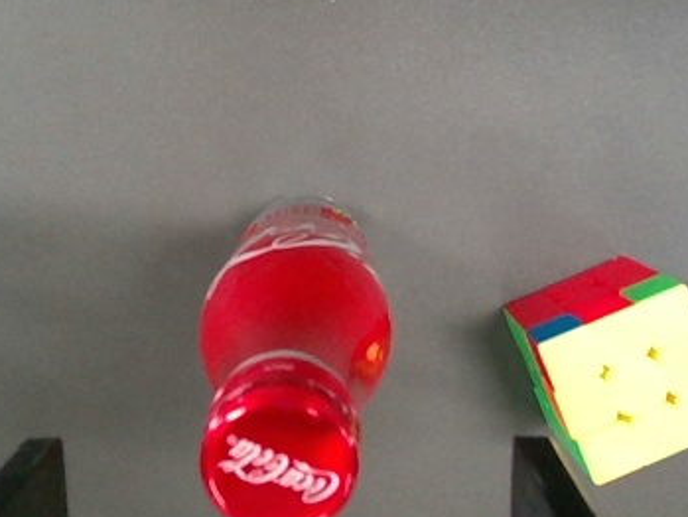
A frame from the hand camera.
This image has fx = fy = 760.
Q1. Where along the depth axis is the cap @ 280,470, counting from the camera? (in metres)
A1. 0.123 m

Q2. Give me the range from the camera to the point at 610,30. (in metres)
A2. 0.277 m

Q3. Estimate the camera's range to the point at 631,289. (in metres)
A3. 0.268 m

Q4. What's the depth of the point at 497,362 in this frame? (in metres)
A4. 0.298 m

